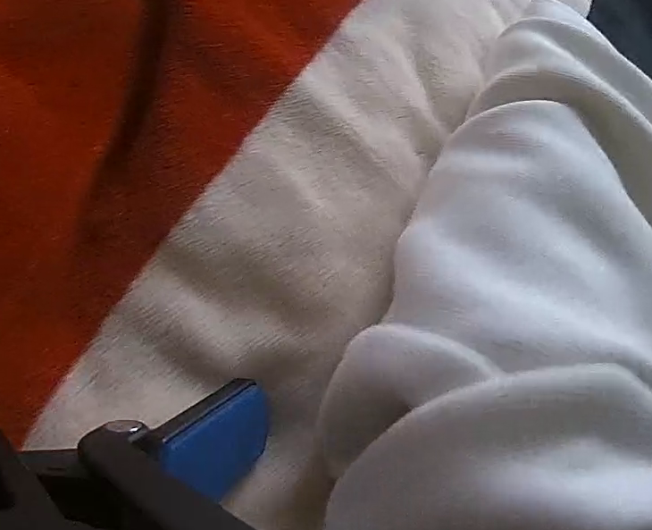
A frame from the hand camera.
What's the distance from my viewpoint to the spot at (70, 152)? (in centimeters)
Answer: About 14.7 cm from the camera.
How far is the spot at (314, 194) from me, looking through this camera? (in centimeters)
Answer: The spot at (314, 194) sits about 18.4 cm away.
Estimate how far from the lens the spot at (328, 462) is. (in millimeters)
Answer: Around 153 mm.
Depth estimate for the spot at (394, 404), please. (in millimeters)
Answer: 133 mm.
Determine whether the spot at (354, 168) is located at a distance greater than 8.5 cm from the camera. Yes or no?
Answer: yes
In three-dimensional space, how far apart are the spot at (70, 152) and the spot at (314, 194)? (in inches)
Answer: Roughly 2.7 in.
